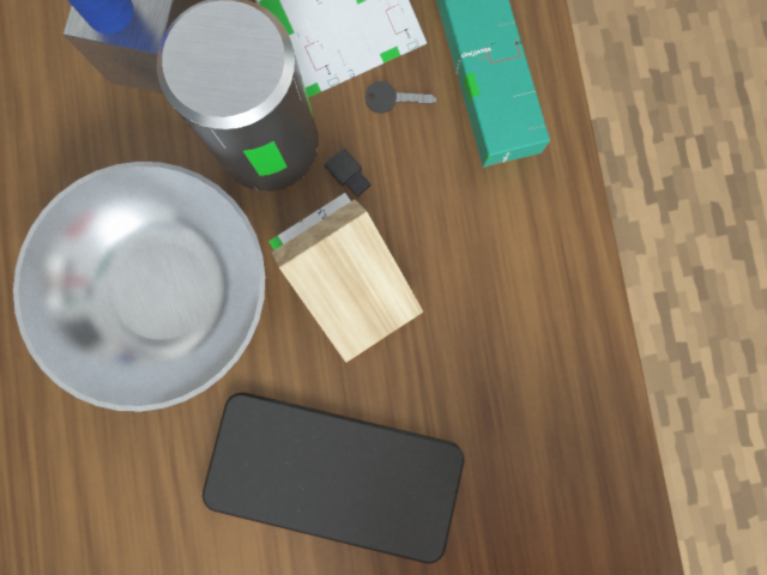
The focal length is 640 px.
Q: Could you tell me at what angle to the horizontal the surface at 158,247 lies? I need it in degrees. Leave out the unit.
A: 1
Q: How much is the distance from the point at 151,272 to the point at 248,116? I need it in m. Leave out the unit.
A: 0.155
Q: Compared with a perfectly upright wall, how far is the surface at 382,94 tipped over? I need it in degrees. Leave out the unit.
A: 90
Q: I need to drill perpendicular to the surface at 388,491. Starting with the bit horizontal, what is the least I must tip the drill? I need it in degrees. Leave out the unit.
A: 90
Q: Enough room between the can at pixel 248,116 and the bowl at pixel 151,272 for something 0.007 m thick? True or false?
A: true
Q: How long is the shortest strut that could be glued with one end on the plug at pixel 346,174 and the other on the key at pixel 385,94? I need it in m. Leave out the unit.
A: 0.033
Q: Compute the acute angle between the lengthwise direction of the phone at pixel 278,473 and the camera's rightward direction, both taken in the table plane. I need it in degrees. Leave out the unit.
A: 13
